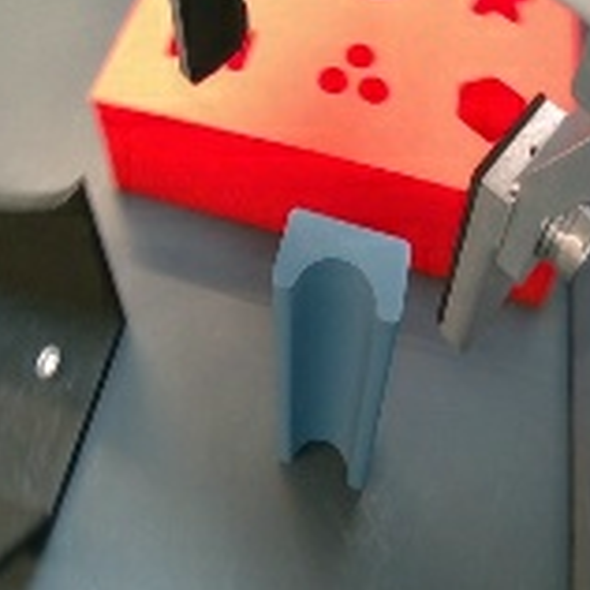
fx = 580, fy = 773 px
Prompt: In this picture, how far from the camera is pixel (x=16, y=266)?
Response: 10.4 in

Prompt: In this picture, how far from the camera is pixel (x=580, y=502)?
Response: 9.2 in

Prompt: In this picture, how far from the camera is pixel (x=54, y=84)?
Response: 13.9 in

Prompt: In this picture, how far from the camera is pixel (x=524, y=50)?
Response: 11.6 in

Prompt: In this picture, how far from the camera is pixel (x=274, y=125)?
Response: 10.5 in

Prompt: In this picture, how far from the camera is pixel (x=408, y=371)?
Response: 10.7 in

